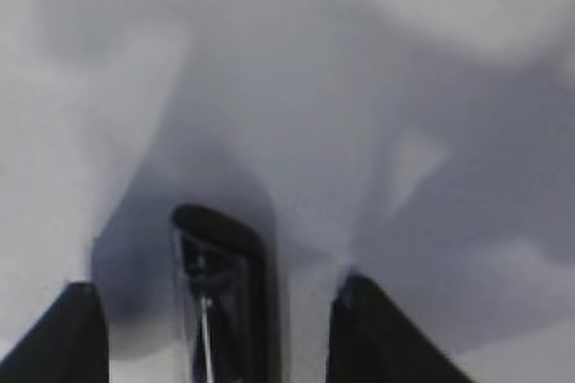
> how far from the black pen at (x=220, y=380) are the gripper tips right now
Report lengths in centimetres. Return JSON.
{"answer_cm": 1}
